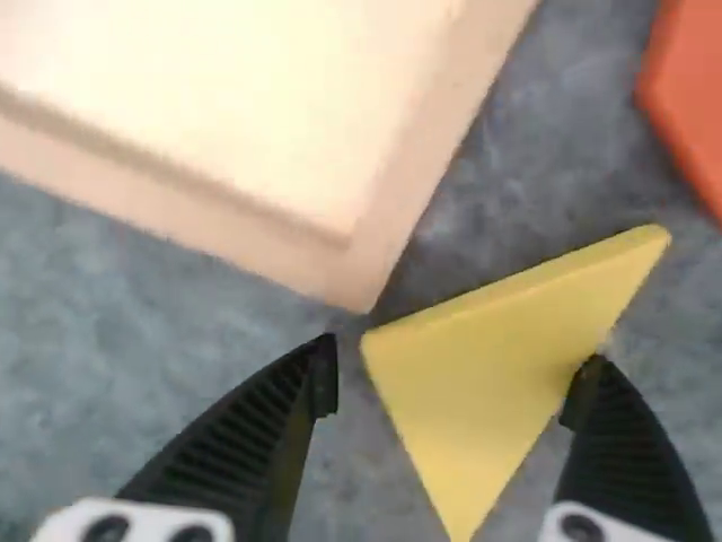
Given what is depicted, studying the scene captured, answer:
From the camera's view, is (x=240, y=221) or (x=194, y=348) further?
(x=194, y=348)

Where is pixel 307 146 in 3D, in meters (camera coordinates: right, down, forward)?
(-0.013, -0.026, 0.105)

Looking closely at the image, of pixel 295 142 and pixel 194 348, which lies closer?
pixel 295 142

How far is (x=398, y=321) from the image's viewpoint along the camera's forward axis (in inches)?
4.58

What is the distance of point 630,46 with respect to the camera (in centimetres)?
9.8

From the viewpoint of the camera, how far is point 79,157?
97 mm

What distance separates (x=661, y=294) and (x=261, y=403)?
0.307 feet

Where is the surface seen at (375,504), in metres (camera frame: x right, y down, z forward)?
(0.001, 0.066, 0.144)

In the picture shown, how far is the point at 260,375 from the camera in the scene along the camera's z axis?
4.11 inches

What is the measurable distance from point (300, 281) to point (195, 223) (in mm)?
24

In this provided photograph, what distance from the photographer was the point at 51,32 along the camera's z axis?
9.5cm

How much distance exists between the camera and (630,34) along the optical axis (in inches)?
3.84

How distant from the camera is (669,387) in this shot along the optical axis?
13.0 cm

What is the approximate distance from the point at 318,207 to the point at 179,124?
0.105 feet

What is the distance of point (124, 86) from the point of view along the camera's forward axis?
0.099 meters

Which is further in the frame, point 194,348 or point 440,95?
point 194,348

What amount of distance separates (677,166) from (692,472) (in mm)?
89
